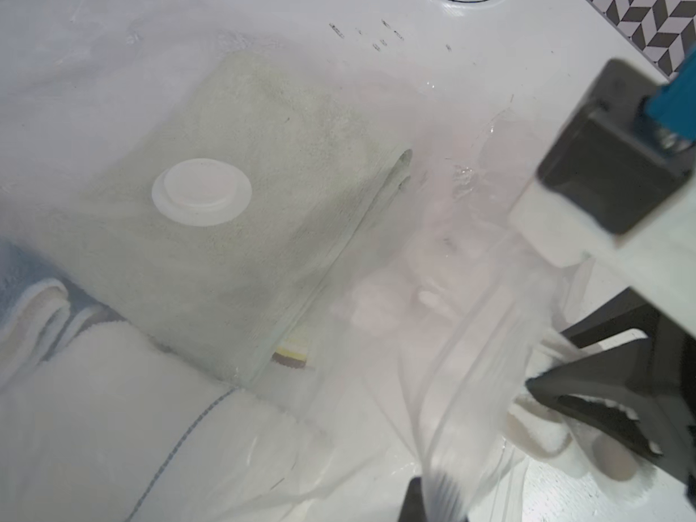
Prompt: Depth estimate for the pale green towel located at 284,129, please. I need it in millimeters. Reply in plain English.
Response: The pale green towel located at 284,129 sits about 332 mm away.

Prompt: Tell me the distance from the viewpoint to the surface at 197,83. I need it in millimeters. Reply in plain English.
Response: I'd say 346 mm.

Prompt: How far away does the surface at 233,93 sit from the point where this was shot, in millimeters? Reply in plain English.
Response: 343 mm.

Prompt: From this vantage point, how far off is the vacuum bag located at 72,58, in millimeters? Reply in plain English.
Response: 348 mm.

